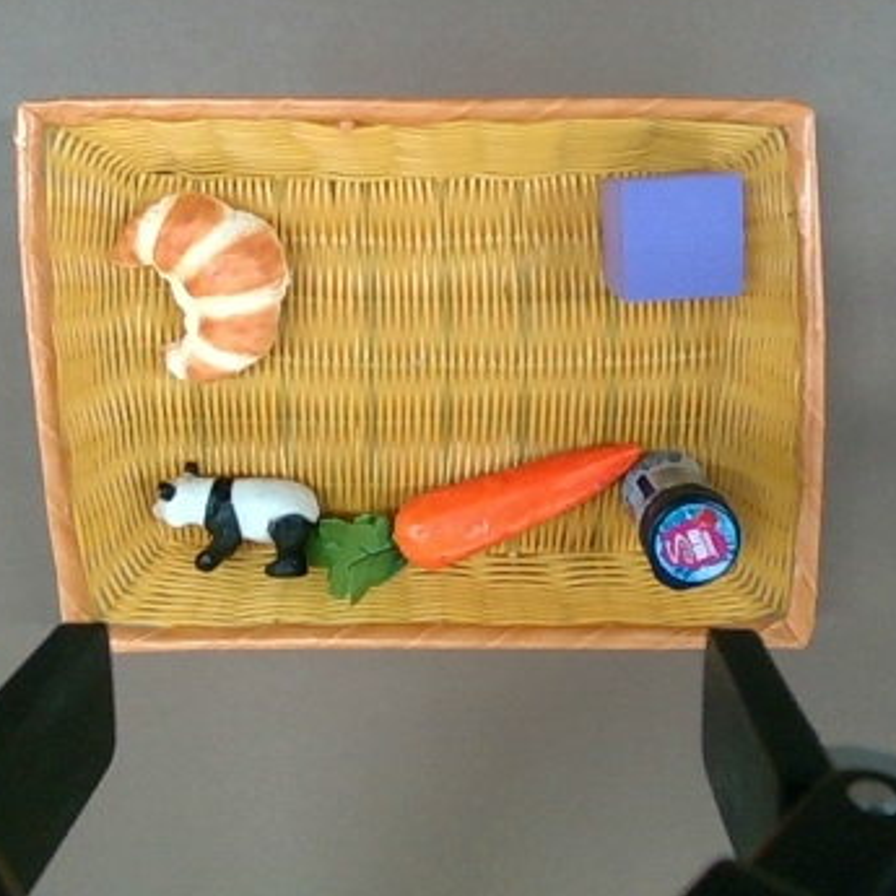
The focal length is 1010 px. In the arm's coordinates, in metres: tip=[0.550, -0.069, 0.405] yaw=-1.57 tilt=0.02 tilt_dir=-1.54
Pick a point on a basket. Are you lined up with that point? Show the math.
Basket: at (458, 341)
Spot straight below the gripper: (439, 355)
Gap right in the picture ≈ 0.011 m
Gap up in the picture ≈ 0.008 m
Picture right, in the arm's axes = (cos(yaw), sin(yaw)) = (cos(-1.57), sin(-1.57)) = (0.001, -1.000)
Picture up, in the arm's axes = (-sin(yaw), cos(yaw)) = (1.000, 0.001)
Move = gap right · picture right + gap up · picture up = 0.011 · (0.001, -1.000) + 0.008 · (1.000, 0.001) = (0.008, -0.011) m
New position = tip + move = (0.550, -0.069) + (0.008, -0.011) = (0.558, -0.080) m
Length of the move = √(0.008² + (-0.011)²) = 0.014 m
Lined up (within 0.02 m)? 0.014 < 0.02, so yes
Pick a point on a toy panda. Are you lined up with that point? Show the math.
Toy panda: at (263, 510)
Spot straight below the gripper: (439, 355)
Gap right in the picture ≈ -0.097 m
Gap up in the picture ≈ -0.079 m
Picture right, in the arm's axes = (cos(yaw), sin(yaw)) = (cos(-1.57), sin(-1.57)) = (0.001, -1.000)
Picture up, in the arm's axes = (-sin(yaw), cos(yaw)) = (1.000, 0.001)
Move = gap right · picture right + gap up · picture up = -0.097 · (0.001, -1.000) + (-0.079) · (1.000, 0.001) = (-0.079, 0.097) m
New position = tip + move = (0.550, -0.069) + (-0.079, 0.097) = (0.471, 0.028) m
Length of the move = √((-0.079)² + 0.097²) = 0.125 m
Lined up (within 0.02 m)? 0.125 ≥ 0.02, so no
